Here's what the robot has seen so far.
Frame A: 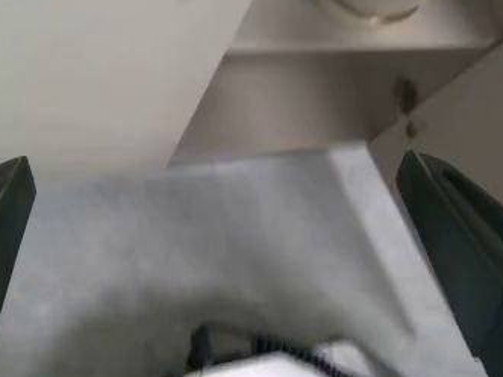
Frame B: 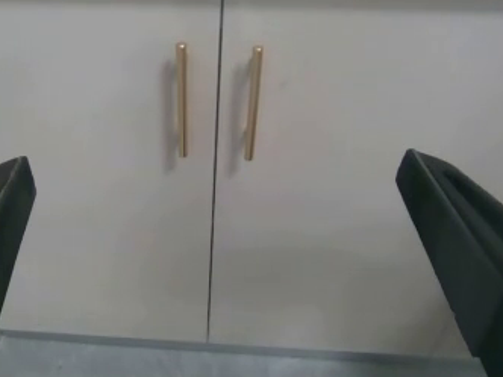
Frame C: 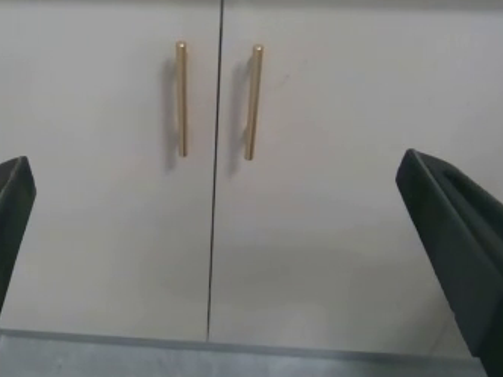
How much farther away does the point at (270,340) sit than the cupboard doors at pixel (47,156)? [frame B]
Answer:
11.4 inches
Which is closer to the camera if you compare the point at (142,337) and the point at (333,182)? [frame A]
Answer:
the point at (142,337)
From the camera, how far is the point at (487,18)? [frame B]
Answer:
21.0 inches
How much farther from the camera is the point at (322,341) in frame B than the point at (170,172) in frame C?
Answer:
10.5 inches
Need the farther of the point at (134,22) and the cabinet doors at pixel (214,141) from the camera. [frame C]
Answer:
the cabinet doors at pixel (214,141)
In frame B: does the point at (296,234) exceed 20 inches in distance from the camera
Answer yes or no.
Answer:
yes
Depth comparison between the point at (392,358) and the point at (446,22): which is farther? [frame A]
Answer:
the point at (392,358)
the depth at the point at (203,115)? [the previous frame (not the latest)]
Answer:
23.4 inches
